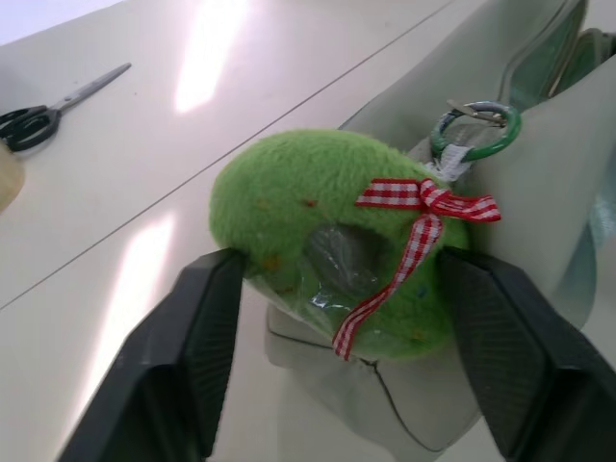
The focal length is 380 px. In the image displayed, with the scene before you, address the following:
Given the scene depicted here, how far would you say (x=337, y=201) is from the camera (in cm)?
9.4

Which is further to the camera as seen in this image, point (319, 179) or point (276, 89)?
point (276, 89)

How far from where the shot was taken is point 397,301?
101mm

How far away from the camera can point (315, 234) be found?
0.098 metres

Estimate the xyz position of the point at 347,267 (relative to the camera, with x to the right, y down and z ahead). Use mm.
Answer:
(10, 9, 100)

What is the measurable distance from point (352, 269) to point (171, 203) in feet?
0.807

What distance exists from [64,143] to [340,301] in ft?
1.216

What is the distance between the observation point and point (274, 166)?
9.5 cm

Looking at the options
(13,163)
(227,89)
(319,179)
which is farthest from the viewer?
(227,89)

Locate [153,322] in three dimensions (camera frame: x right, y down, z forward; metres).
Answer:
(-0.027, 0.016, 0.067)

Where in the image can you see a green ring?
(476,130)

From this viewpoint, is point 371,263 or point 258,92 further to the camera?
point 258,92

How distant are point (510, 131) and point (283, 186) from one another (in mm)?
61

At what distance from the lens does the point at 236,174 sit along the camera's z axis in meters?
0.099

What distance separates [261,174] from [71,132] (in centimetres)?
36.5

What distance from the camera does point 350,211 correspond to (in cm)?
9.4

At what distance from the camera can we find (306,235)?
0.098 m

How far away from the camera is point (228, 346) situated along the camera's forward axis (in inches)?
3.38

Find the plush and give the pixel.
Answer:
[337, 242]
